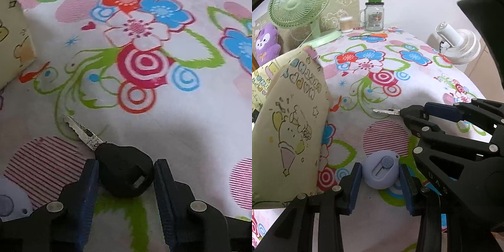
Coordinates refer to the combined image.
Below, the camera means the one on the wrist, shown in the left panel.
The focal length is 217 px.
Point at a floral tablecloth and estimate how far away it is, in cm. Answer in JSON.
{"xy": [198, 116], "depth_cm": 15.7}
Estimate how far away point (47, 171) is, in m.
0.127
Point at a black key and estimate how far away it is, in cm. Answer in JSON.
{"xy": [121, 172], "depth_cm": 11.9}
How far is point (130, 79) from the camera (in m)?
0.172
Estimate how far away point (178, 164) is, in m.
0.135
